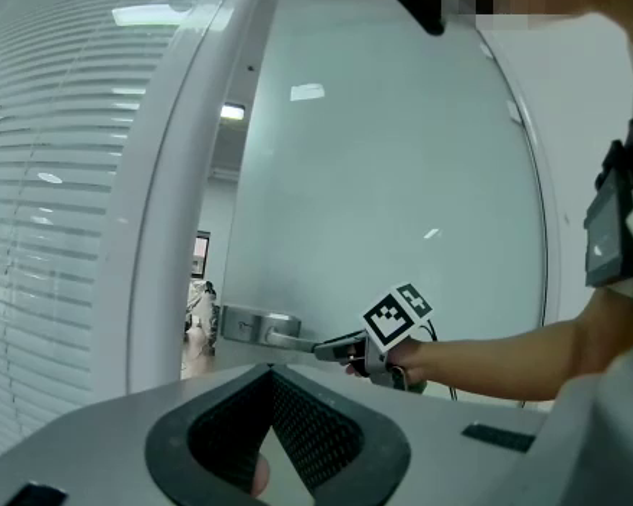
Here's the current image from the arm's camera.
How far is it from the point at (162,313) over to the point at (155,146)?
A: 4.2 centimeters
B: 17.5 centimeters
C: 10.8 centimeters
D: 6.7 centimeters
B
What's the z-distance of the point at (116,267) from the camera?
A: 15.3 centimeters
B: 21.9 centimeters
A
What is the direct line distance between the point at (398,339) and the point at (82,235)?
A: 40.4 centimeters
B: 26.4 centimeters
A
